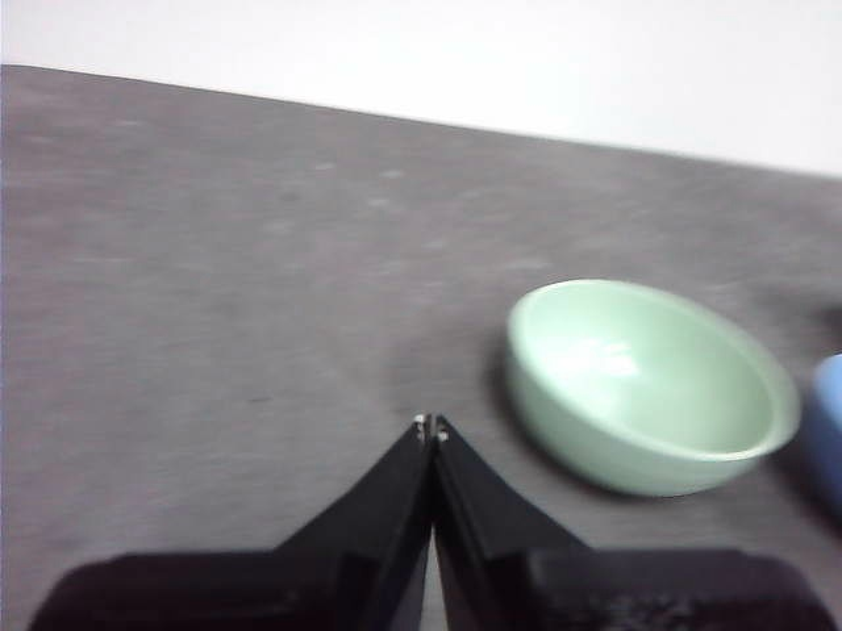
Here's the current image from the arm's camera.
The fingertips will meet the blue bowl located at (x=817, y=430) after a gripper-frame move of 19.9 cm right, 9.1 cm down and 15.3 cm forward.
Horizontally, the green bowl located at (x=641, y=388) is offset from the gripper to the right.
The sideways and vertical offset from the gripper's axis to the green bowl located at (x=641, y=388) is 12.3 cm right and 8.9 cm down.
